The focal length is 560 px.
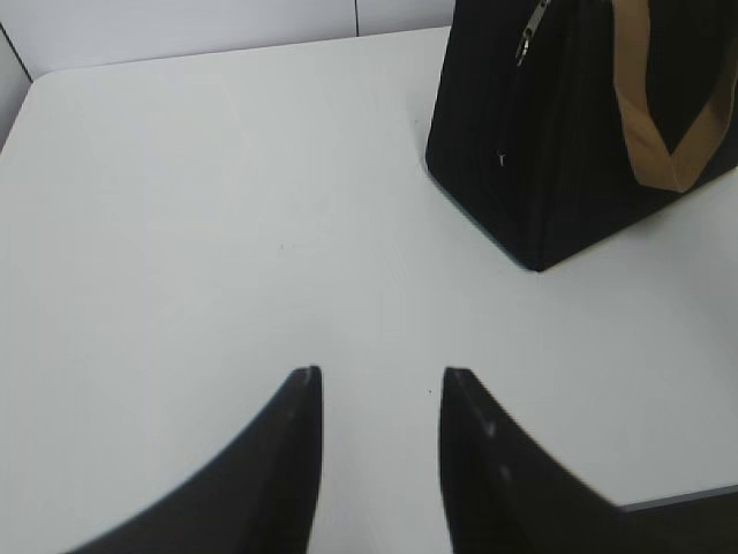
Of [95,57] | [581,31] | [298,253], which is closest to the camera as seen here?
[581,31]

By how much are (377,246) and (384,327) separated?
0.077 m

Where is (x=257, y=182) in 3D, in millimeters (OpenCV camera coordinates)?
(-100, -68, 496)

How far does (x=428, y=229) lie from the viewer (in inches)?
17.62

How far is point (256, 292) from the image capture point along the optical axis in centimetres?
41.1

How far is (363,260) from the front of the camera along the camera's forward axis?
0.427m

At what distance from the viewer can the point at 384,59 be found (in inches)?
24.94

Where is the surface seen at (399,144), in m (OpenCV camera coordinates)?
(0.025, -0.108, 0.525)

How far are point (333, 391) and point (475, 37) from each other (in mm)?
248

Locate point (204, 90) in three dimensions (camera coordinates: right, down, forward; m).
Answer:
(-0.178, -0.181, 0.603)

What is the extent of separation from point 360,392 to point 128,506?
0.463 feet

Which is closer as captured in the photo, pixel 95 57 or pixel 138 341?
pixel 138 341

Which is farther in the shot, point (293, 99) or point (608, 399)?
point (293, 99)

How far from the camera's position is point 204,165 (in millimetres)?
516

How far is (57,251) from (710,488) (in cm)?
46.9

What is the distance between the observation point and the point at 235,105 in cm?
58.1

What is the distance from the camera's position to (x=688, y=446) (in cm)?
32.0

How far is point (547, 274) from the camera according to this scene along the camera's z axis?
1.348ft

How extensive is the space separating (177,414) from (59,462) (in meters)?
0.068

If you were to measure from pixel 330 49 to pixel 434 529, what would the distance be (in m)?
0.533

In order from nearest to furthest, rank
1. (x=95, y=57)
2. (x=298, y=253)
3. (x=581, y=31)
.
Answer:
(x=581, y=31) < (x=298, y=253) < (x=95, y=57)

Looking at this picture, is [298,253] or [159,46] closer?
[298,253]

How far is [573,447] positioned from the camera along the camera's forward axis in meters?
0.322
